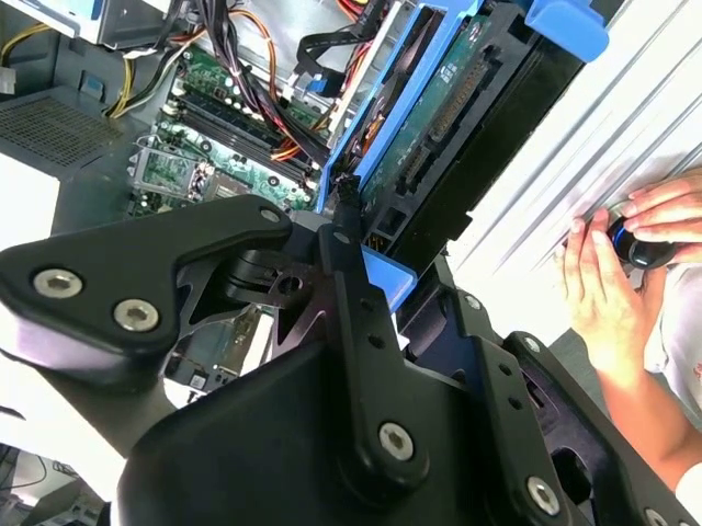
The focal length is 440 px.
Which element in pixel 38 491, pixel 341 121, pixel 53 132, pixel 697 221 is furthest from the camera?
pixel 38 491

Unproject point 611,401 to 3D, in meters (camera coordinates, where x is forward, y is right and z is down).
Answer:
(0.563, 0.343, 0.184)

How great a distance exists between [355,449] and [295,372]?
19 mm

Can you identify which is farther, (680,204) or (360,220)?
(680,204)

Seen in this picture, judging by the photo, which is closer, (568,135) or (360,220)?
(360,220)

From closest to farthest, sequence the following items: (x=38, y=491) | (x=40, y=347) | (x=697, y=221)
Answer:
(x=40, y=347) → (x=697, y=221) → (x=38, y=491)

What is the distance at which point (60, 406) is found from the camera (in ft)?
0.199

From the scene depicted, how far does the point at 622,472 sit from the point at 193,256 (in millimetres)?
93

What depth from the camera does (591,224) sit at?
0.463m

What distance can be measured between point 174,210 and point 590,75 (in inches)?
17.04

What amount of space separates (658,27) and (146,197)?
0.514 m

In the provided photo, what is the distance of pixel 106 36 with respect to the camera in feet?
0.869

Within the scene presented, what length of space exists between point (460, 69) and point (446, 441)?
87mm

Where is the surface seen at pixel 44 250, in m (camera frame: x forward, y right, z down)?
(0.068, -0.048, -0.002)

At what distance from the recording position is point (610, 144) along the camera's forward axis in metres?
0.430

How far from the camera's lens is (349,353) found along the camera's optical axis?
2.98 inches

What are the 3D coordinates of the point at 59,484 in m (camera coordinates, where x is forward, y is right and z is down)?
(2.084, -1.401, 1.088)

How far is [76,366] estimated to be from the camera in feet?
0.202

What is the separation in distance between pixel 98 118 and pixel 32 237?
0.129 m

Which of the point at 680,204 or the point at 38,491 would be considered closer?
the point at 680,204

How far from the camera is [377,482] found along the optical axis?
0.058 metres

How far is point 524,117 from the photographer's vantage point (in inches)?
4.18

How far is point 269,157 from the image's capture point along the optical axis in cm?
43.4
